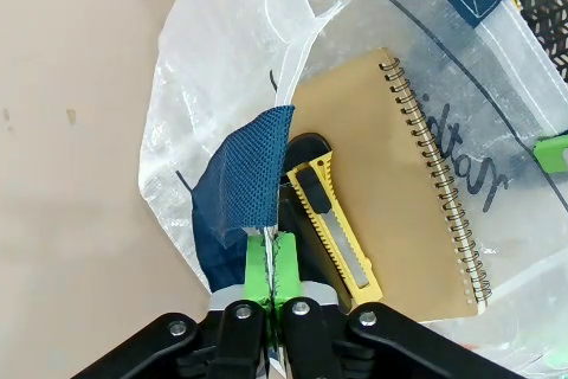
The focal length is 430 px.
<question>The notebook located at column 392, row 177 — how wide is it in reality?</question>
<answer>2.5 inches</answer>
